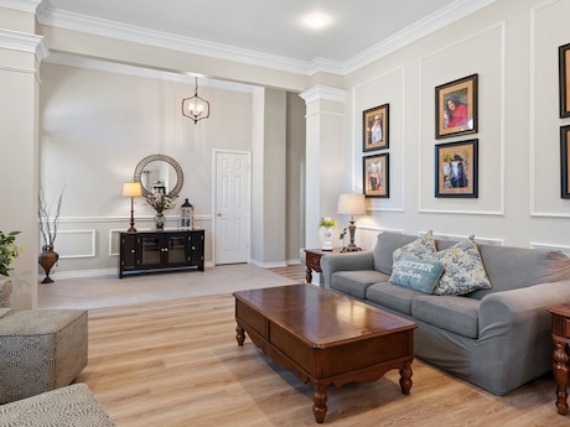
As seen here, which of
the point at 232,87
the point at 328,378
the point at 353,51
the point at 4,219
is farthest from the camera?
the point at 232,87

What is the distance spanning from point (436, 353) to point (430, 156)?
203cm

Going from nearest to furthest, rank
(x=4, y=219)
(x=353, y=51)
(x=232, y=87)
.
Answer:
1. (x=4, y=219)
2. (x=353, y=51)
3. (x=232, y=87)

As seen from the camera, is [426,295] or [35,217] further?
[35,217]

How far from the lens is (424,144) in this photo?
4.01 m

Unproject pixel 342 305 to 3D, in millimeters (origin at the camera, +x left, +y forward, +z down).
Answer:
(-423, 2821, 667)

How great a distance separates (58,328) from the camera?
2333 millimetres

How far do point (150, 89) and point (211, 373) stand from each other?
5.33m

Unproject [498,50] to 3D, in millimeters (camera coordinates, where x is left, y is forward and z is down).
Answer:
(-1849, 3241, -1414)

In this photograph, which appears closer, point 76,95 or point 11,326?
point 11,326

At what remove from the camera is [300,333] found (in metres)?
2.24

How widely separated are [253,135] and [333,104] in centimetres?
263

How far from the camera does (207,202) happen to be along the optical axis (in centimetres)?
710

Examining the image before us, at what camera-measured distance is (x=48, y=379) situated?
2.25 metres

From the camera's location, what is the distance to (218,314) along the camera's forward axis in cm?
408

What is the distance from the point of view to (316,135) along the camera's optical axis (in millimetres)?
5172

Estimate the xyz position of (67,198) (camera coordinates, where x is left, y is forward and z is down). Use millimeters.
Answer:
(3384, 6100, -237)

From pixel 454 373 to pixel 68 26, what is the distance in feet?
15.4

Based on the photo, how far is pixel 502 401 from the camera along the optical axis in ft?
7.55

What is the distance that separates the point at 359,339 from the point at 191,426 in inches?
39.9

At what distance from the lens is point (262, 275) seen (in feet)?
20.7

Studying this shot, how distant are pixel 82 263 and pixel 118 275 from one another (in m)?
0.62

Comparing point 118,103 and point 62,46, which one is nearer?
point 62,46
